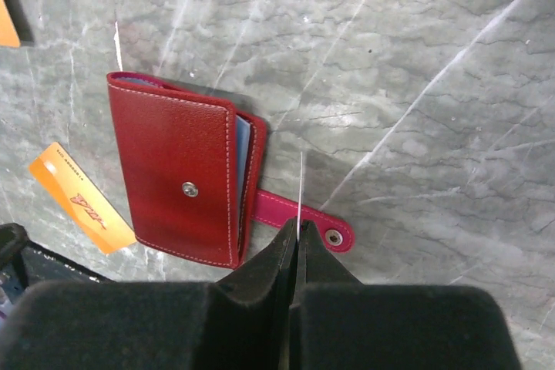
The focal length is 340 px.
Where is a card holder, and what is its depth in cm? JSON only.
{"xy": [176, 125], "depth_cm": 15.6}
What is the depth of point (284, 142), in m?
0.16
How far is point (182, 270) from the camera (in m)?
0.24
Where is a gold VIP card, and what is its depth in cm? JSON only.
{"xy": [54, 169], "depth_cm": 23.5}
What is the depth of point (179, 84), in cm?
16.5
